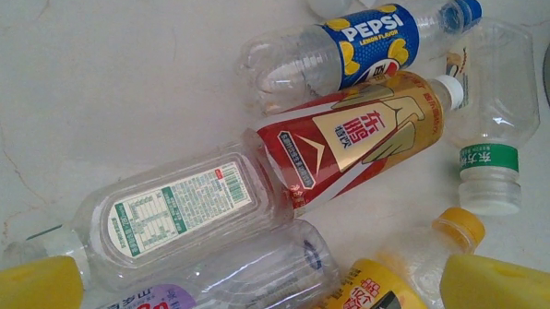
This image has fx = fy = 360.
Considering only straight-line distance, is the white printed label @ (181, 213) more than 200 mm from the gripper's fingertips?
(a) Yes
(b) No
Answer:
b
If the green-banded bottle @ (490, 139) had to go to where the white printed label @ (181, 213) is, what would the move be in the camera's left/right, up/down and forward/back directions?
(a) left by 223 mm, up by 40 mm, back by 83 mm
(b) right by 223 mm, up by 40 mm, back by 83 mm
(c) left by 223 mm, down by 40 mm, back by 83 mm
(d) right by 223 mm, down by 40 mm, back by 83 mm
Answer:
c
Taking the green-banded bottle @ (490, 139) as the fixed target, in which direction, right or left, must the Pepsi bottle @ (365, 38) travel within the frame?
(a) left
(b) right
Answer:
b
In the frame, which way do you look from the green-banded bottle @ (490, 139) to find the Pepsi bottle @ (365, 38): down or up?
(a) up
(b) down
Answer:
a
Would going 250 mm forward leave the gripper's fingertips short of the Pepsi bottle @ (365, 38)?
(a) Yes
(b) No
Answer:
b
